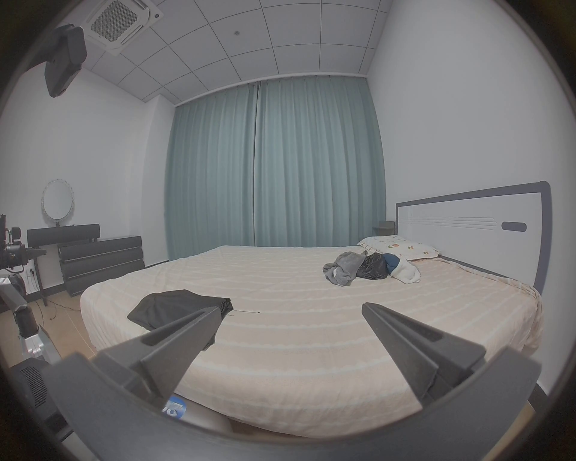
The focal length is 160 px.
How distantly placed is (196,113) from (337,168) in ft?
8.09

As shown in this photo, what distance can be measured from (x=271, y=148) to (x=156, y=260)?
2428mm

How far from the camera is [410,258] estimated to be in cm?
85.2

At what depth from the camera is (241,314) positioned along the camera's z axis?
0.44m

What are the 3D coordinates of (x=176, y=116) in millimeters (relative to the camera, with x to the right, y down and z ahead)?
(-2031, -2090, 2050)

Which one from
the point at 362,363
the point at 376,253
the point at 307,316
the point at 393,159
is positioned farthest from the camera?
the point at 393,159

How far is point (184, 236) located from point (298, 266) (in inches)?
81.49

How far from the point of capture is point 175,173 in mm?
2104

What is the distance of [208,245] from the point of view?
207.9cm

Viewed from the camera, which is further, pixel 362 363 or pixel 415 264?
pixel 415 264

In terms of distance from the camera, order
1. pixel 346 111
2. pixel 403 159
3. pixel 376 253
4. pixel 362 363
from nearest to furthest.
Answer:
pixel 362 363
pixel 376 253
pixel 403 159
pixel 346 111

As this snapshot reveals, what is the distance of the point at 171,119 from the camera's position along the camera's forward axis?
2.01m

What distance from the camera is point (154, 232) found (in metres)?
1.98

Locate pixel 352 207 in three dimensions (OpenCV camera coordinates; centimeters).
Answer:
(79.4, -28.3, 181.3)

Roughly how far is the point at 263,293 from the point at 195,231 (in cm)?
199.4

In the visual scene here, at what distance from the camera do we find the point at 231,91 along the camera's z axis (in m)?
1.89

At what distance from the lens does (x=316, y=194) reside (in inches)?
72.62

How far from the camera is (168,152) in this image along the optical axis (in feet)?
6.85

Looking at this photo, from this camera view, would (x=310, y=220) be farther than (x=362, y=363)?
Yes

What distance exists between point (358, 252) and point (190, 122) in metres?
3.09

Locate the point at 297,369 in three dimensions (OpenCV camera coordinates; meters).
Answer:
(0.019, 0.277, 0.246)

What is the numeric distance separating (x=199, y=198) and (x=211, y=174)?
1.281ft

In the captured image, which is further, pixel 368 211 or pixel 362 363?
pixel 368 211
